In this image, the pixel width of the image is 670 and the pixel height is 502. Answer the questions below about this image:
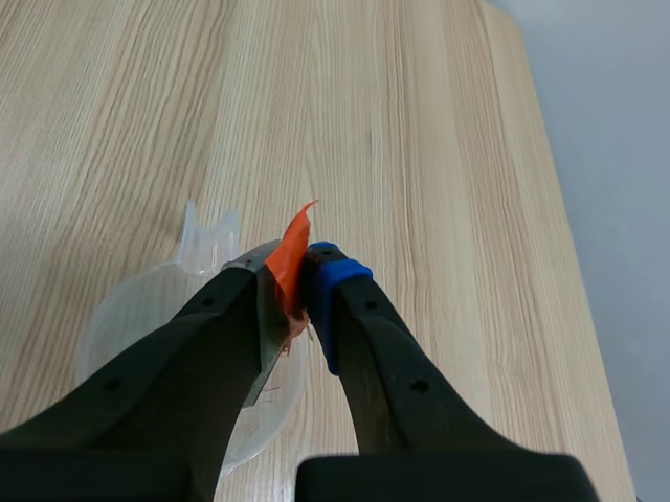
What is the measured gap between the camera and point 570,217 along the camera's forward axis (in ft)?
2.508

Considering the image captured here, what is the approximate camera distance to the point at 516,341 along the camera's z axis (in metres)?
0.374

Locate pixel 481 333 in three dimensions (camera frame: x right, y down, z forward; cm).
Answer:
(12.3, 7.5, 36.0)

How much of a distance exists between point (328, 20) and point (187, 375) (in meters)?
0.453

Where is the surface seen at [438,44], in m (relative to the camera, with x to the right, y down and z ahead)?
(0.120, -0.253, 0.504)

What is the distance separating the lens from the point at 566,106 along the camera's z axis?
647 mm

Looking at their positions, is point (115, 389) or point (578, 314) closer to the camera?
point (115, 389)

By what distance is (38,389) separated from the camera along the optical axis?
0.720 feet

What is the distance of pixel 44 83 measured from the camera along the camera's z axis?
0.284 m

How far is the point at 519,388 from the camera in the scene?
1.165ft

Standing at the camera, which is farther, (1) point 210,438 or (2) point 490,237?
(2) point 490,237

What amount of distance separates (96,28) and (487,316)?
403 millimetres

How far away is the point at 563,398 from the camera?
0.371 metres

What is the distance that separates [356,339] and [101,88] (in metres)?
0.315

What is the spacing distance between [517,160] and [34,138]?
46.3 centimetres

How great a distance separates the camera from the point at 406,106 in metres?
0.434

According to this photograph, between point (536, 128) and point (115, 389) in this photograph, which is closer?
point (115, 389)

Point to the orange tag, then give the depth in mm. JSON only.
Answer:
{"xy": [288, 267], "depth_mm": 110}

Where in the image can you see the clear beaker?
(131, 310)
